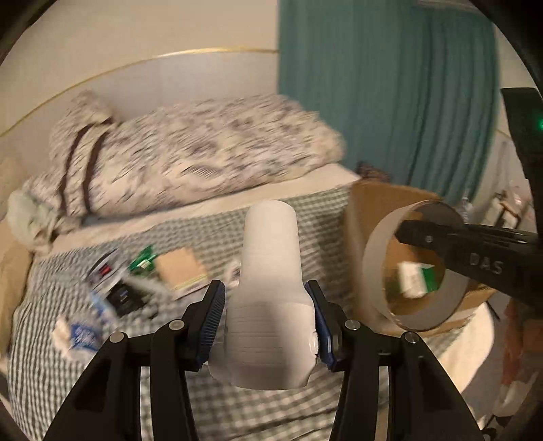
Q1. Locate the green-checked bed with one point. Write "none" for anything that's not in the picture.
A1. (x=217, y=400)

